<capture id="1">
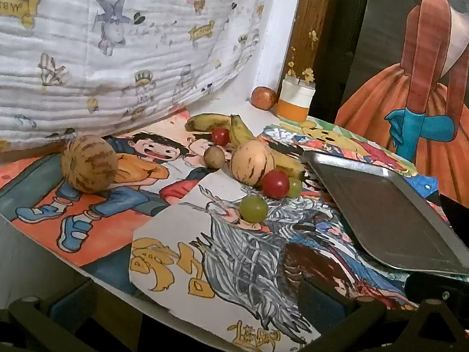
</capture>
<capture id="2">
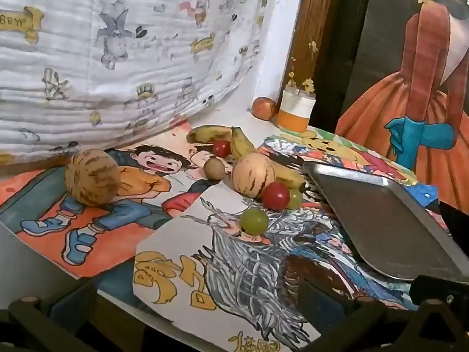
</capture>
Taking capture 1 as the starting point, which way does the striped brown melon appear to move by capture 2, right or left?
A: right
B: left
A: right
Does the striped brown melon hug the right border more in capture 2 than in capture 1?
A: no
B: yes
B: yes
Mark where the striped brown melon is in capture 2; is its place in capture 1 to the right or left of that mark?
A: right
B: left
B: left
